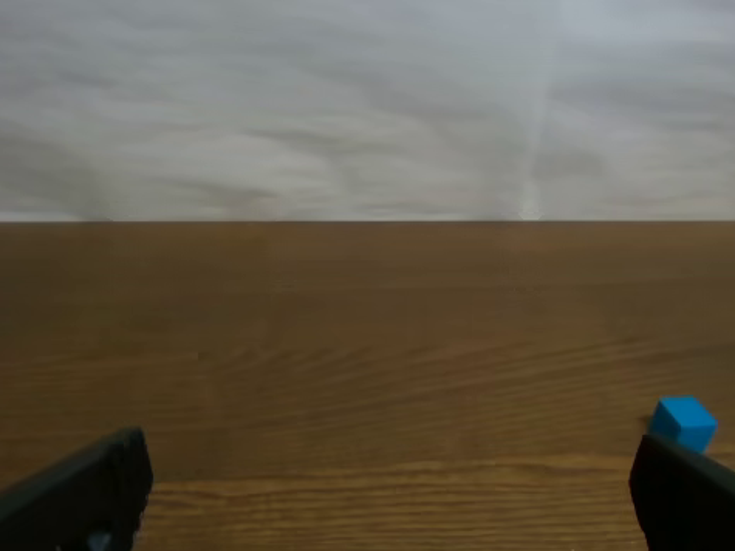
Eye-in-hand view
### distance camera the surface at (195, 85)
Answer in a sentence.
The camera sees the surface at (195, 85) at a depth of 55.8 centimeters.

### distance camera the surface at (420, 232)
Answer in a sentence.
The camera sees the surface at (420, 232) at a depth of 62.2 centimeters.

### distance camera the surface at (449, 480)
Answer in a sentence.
The camera sees the surface at (449, 480) at a depth of 30.1 centimeters.

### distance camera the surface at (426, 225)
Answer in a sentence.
The camera sees the surface at (426, 225) at a depth of 64.8 centimeters.

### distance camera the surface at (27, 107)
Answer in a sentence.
The camera sees the surface at (27, 107) at a depth of 55.7 centimeters.

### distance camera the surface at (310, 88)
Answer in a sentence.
The camera sees the surface at (310, 88) at a depth of 56.7 centimeters.

